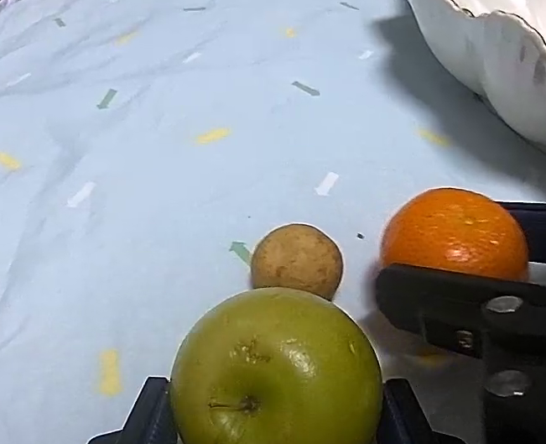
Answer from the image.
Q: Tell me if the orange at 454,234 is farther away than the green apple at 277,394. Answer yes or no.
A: Yes.
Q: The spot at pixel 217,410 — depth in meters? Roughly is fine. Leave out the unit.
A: 0.10
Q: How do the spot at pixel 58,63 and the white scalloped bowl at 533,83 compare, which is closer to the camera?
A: white scalloped bowl at 533,83
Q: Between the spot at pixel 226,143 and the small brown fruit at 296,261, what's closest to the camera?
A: small brown fruit at 296,261
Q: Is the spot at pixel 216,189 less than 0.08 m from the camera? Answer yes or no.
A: No.
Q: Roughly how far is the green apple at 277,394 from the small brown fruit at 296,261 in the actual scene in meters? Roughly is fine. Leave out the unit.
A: 0.06
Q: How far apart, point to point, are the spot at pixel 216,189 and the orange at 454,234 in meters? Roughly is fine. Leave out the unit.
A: 0.09
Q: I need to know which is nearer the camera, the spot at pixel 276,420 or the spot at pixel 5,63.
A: spot at pixel 276,420
